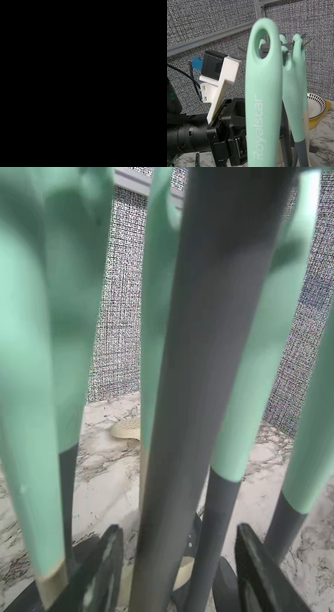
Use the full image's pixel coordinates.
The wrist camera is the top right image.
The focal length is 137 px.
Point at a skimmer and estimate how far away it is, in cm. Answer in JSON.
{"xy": [262, 109], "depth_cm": 6.3}
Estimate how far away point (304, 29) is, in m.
0.681
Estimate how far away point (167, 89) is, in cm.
18.3
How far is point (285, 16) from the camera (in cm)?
71.8
